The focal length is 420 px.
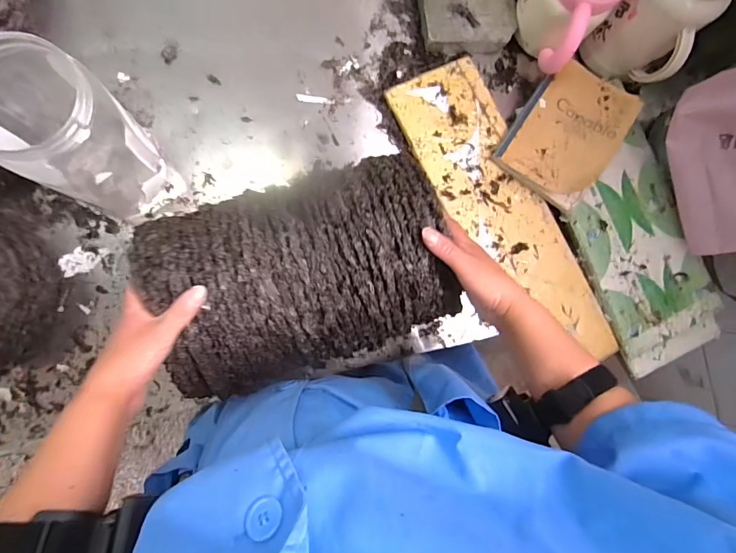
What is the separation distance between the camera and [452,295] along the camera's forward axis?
45.8 centimetres

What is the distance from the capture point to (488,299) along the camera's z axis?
0.40 m

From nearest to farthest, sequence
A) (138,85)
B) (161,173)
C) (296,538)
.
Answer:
(296,538), (161,173), (138,85)

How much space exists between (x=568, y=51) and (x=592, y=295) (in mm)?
351

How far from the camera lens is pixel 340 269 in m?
0.40

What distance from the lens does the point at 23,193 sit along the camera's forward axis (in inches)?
21.47

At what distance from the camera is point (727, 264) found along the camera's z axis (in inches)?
28.19

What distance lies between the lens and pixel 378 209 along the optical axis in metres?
0.41

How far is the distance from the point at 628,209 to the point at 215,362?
24.66 inches

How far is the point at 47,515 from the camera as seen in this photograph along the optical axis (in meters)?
0.29

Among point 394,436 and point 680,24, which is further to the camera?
point 680,24

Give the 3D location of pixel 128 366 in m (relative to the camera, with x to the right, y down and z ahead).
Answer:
(-0.193, 0.072, 0.345)

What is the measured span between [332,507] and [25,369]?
52.8 centimetres

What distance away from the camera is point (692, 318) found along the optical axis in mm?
638

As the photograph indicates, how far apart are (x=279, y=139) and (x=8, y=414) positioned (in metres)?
0.49

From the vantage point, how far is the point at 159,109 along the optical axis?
1.884 ft

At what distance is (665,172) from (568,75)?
0.694ft

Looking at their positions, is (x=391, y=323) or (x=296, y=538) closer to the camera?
(x=296, y=538)

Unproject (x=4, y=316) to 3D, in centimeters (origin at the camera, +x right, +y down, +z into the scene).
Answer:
(-38.5, 4.2, 45.6)

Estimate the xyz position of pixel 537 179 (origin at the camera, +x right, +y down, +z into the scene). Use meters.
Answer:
(0.245, -0.141, 0.599)

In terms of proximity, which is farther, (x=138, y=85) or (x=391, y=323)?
(x=138, y=85)

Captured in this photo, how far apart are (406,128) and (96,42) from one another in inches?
17.40

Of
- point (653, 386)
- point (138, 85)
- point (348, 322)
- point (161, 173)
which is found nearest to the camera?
point (348, 322)
